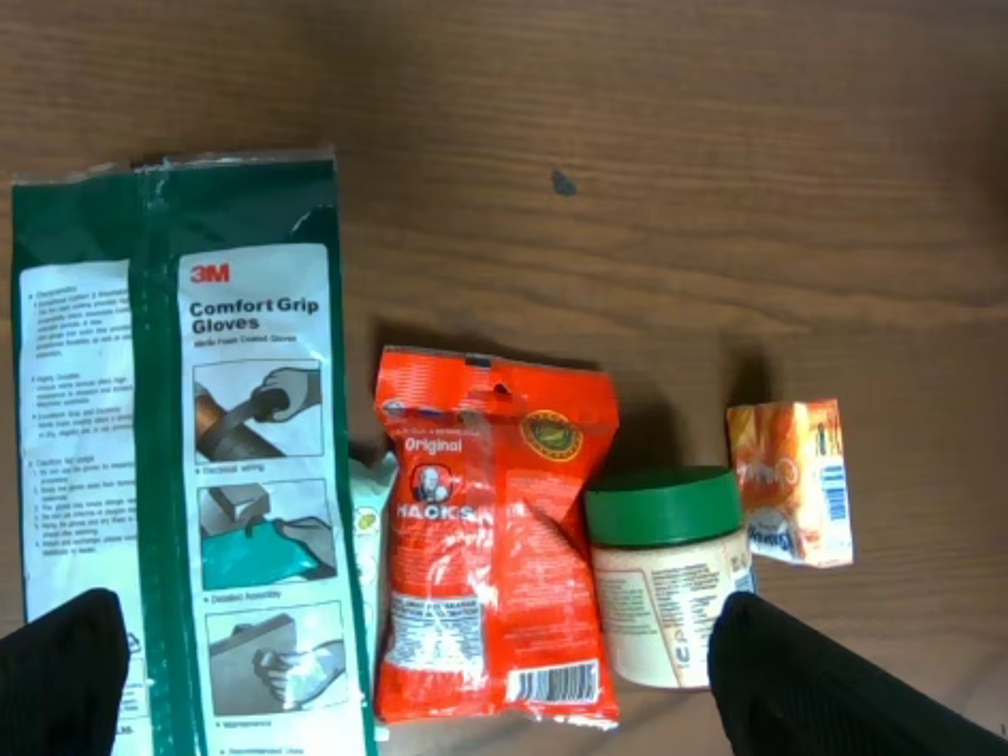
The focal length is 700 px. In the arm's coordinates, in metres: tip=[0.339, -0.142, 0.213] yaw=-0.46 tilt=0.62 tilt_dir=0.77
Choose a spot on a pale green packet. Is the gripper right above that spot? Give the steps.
Pale green packet: at (372, 481)
Spot straight below the gripper: (302, 527)
Offset right in the image ≈ 0.030 m
Offset up in the image ≈ 0.017 m
Image right, in the arm's axes = (cos(yaw), sin(yaw)) = (cos(-0.46), sin(-0.46)) = (0.896, -0.444)
Image up, in the arm's axes = (-sin(yaw), cos(yaw)) = (0.444, 0.896)
Move = offset right × image right + offset up × image up = 0.030 × (0.896, -0.444) + 0.017 × (0.444, 0.896) = (0.034, 0.002) m
New position = tip + move = (0.339, -0.142) + (0.034, 0.002) = (0.373, -0.140) m
Length of the move = √(0.034² + 0.002²) = 0.034 m
Lined up (within 0.02 m)? 0.034 ≥ 0.02, so no
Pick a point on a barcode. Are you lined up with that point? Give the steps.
Barcode: at (543, 684)
Spot straight below the gripper: (302, 527)
Offset right in the image ≈ 0.105 m
Offset up in the image ≈ -0.068 m
Image right, in the arm's axes = (cos(yaw), sin(yaw)) = (cos(-0.46), sin(-0.46)) = (0.896, -0.444)
Image up, in the arm's axes = (-sin(yaw), cos(yaw)) = (0.444, 0.896)
Move = offset right × image right + offset up × image up = 0.105 × (0.896, -0.444) + (-0.068) × (0.444, 0.896) = (0.064, -0.108) m
New position = tip + move = (0.339, -0.142) + (0.064, -0.108) = (0.403, -0.250) m
Length of the move = √(0.064² + (-0.108)²) = 0.126 m
Lined up (within 0.02 m)? 0.126 ≥ 0.02, so no
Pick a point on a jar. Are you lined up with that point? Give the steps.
Jar: at (667, 524)
Spot straight below the gripper: (302, 527)
Offset right in the image ≈ 0.145 m
Offset up in the image ≈ 0.000 m
Image right, in the arm's axes = (cos(yaw), sin(yaw)) = (cos(-0.46), sin(-0.46)) = (0.896, -0.444)
Image up, in the arm's axes = (-sin(yaw), cos(yaw)) = (0.444, 0.896)
Move = offset right × image right + offset up × image up = 0.145 × (0.896, -0.444) + 0.000 × (0.444, 0.896) = (0.130, -0.064) m
New position = tip + move = (0.339, -0.142) + (0.130, -0.064) = (0.469, -0.206) m
Length of the move = √(0.130² + (-0.064)²) = 0.145 m
Lined up (within 0.02 m)? 0.145 ≥ 0.02, so no
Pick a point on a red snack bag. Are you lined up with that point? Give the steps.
Red snack bag: at (500, 426)
Spot straight below the gripper: (302, 527)
Offset right in the image ≈ 0.086 m
Offset up in the image ≈ 0.041 m
Image right, in the arm's axes = (cos(yaw), sin(yaw)) = (cos(-0.46), sin(-0.46)) = (0.896, -0.444)
Image up, in the arm's axes = (-sin(yaw), cos(yaw)) = (0.444, 0.896)
Move = offset right × image right + offset up × image up = 0.086 × (0.896, -0.444) + 0.041 × (0.444, 0.896) = (0.095, -0.001) m
New position = tip + move = (0.339, -0.142) + (0.095, -0.001) = (0.434, -0.143) m
Length of the move = √(0.095² + (-0.001)²) = 0.095 m
Lined up (within 0.02 m)? 0.095 ≥ 0.02, so no
